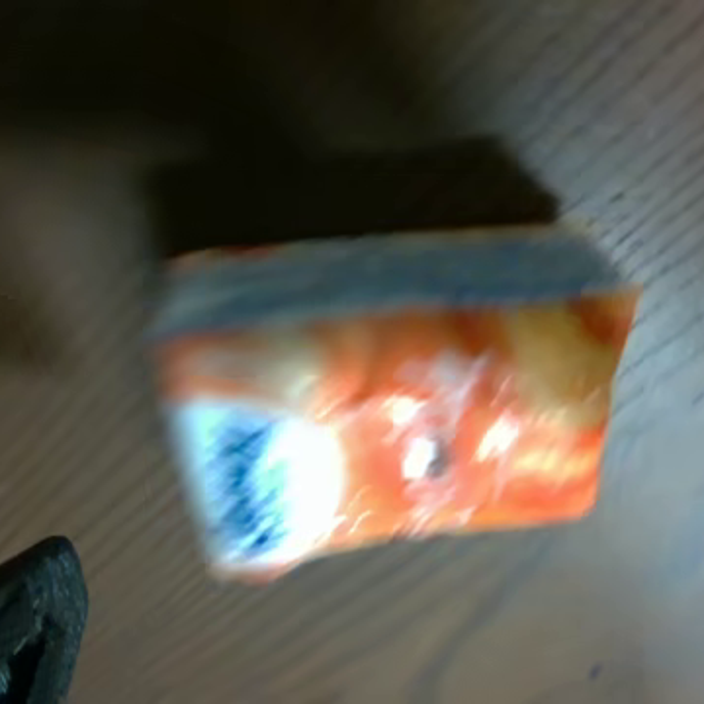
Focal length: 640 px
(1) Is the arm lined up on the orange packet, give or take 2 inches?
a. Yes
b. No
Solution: a
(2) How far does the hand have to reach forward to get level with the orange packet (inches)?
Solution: 0.4 inches
